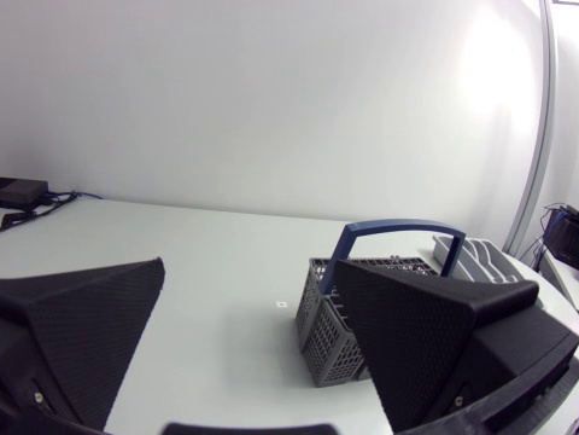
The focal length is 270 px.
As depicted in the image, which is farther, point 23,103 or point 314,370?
point 23,103

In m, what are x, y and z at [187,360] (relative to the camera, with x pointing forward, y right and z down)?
(0.311, -0.128, 0.194)

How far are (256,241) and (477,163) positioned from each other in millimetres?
931

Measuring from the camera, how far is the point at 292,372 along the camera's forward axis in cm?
33.3

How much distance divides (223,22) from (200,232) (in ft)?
1.778

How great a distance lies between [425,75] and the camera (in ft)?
2.358

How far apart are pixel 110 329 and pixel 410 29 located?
95.0 centimetres

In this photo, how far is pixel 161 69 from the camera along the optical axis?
1.869ft

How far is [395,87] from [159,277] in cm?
83.4

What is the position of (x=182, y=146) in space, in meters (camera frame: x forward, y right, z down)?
(0.675, -0.284, -0.189)

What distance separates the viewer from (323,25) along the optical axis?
1.982 ft

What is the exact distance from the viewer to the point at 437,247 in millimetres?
709

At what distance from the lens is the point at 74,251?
435mm

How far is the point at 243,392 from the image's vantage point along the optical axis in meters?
0.289

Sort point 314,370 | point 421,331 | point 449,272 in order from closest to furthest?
1. point 421,331
2. point 314,370
3. point 449,272

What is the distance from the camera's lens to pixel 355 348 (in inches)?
10.87

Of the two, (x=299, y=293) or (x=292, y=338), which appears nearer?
(x=292, y=338)
